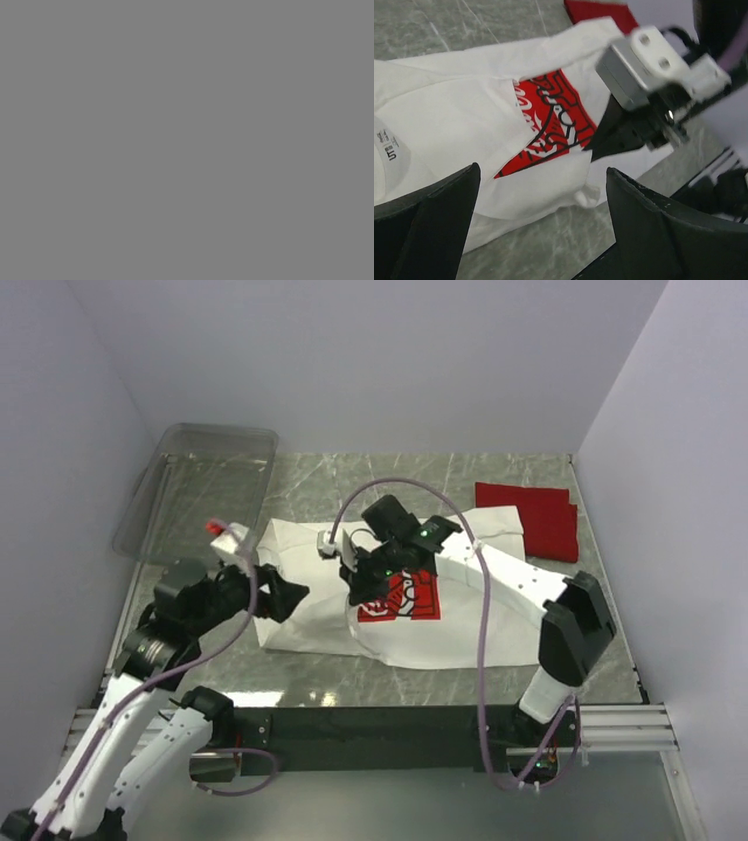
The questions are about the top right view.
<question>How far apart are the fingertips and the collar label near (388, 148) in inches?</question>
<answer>12.0</answer>
